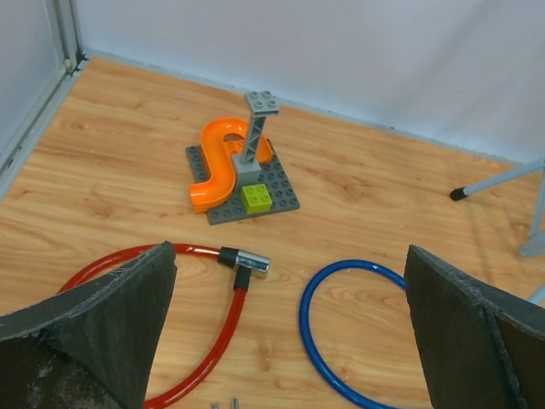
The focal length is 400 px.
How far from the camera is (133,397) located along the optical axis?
112mm

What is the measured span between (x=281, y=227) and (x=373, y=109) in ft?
1.04

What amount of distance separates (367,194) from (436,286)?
1.649 feet

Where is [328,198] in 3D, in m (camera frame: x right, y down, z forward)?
(0.082, -0.009, 0.583)

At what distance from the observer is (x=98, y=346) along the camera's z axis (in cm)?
9.1

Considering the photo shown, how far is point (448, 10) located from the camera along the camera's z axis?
561 millimetres

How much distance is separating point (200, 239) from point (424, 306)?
397 mm

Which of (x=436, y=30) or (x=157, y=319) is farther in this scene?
(x=436, y=30)

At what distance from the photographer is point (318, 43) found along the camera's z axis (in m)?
0.62

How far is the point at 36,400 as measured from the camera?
0.07 meters

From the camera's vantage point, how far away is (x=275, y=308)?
465 mm

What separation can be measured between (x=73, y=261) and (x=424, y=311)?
41.9 centimetres

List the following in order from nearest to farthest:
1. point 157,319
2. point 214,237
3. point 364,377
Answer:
point 157,319
point 364,377
point 214,237

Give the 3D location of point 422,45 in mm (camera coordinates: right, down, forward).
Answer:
(232, -247, 606)

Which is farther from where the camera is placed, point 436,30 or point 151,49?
point 151,49

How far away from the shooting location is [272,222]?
1.758ft

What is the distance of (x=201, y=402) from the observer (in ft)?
1.28

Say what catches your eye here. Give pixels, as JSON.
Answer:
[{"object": "red cable lock", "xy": [212, 326]}]
